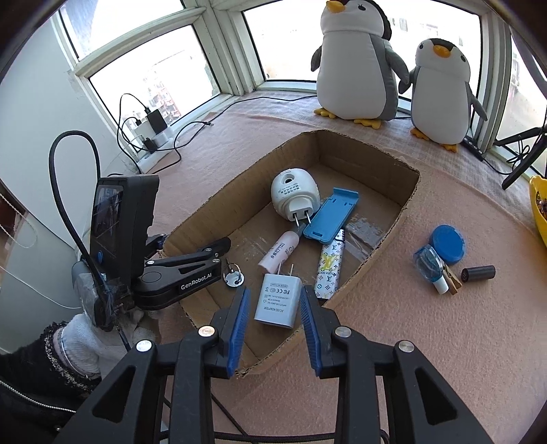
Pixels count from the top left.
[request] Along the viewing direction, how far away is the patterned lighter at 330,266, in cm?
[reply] Estimated at 20.3 centimeters.
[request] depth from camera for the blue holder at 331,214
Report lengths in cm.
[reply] About 23.4 centimeters.
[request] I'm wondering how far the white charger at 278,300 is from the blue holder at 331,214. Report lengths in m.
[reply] ~0.114 meters
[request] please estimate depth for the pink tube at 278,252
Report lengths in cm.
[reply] It's roughly 21.6 centimeters from the lens.
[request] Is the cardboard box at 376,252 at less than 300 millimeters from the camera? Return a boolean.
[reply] True
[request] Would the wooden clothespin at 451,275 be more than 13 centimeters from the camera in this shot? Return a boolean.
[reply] True
